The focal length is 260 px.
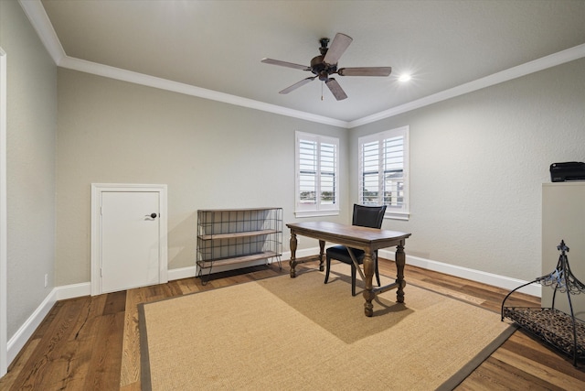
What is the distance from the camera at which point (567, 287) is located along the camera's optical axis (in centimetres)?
204

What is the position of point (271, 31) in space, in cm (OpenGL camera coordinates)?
(-19, 153, -241)

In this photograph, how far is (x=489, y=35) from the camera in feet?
7.95

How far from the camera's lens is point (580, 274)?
7.38 feet

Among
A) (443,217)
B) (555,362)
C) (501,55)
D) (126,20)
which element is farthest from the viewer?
(443,217)

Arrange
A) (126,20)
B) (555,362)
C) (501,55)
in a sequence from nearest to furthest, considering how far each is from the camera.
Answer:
(555,362) → (126,20) → (501,55)

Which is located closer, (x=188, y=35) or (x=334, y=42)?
(x=334, y=42)

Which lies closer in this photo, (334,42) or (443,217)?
(334,42)

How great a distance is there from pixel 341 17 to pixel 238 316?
2.86 meters

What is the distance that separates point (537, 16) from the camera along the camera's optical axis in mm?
2164

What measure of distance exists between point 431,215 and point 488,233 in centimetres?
77

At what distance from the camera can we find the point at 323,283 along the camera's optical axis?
3379mm

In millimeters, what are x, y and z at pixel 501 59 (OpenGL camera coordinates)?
(2320, 1513, -2859)

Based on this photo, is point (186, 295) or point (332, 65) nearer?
point (332, 65)

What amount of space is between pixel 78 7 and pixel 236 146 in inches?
89.7

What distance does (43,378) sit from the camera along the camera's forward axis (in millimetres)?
1653

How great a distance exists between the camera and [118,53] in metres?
2.77

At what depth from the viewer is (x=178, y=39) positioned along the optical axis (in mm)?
2539

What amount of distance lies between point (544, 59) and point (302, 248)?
4.09 metres

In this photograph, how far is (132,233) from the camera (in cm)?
323

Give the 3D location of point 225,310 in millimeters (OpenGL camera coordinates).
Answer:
(-680, -1165, -2604)

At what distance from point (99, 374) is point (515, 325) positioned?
3.31 meters

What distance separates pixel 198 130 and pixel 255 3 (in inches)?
81.3
